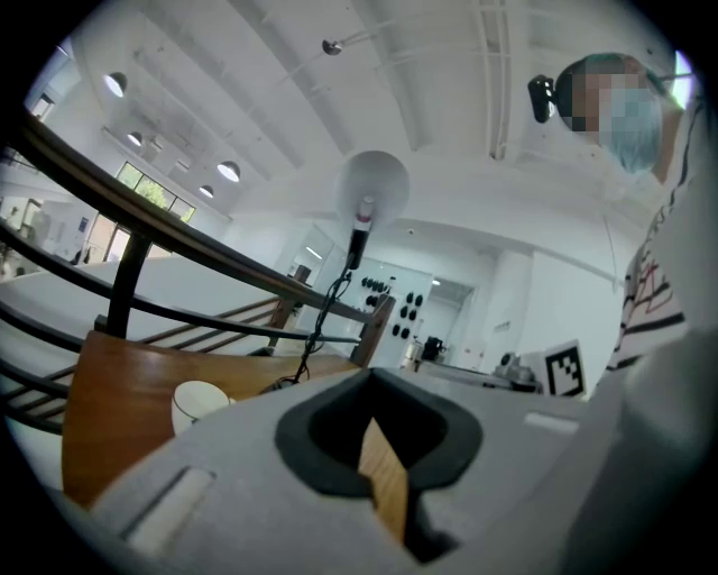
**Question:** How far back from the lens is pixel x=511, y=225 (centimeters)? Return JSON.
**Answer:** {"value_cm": 155.9}

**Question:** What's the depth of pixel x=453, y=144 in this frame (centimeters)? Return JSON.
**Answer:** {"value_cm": 223.0}

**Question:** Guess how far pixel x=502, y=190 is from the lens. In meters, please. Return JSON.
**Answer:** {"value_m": 1.729}

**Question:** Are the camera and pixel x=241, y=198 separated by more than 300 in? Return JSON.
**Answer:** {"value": false}

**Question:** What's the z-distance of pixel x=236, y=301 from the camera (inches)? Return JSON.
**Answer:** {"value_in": 79.6}

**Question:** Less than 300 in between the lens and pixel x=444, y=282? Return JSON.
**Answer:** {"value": true}

